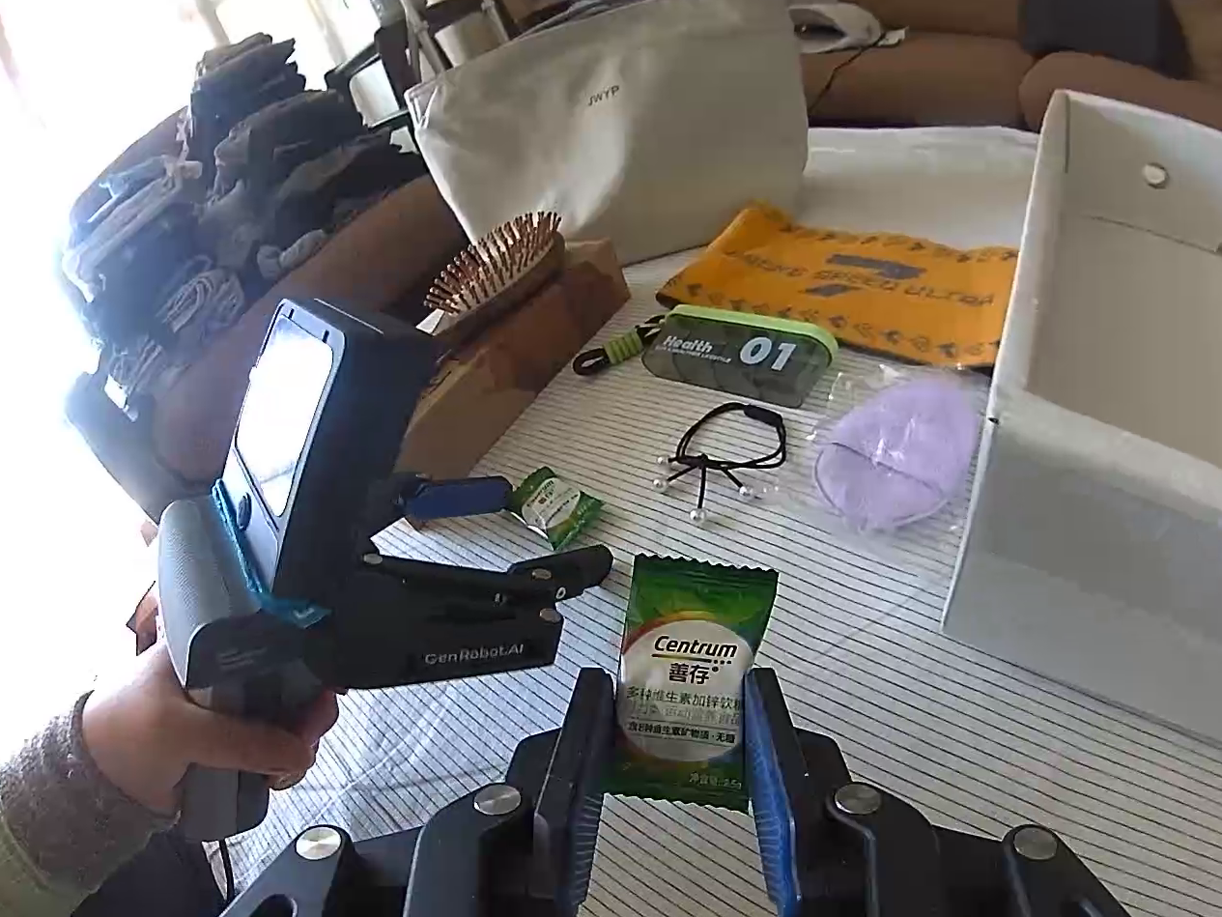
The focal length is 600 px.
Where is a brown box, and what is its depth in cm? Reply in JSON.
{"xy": [497, 376], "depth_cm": 32.6}
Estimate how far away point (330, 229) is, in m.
0.80
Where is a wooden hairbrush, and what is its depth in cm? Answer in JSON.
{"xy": [508, 263], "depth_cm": 32.6}
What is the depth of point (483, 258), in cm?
33.1
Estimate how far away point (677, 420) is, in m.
0.31
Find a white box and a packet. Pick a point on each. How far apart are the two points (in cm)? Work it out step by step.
White box: at (1157, 537), depth: about 10.6 cm
Packet: at (696, 620), depth: about 12.1 cm
Offset in the image plane: about 11.1 cm
Depth offset = 12.1 - 10.6 = 1.5 cm
Distance = sqrt(offset in the image plane^2 + depth offset^2) = sqrt(11.1^2 + 1.5^2) = 11.2 cm
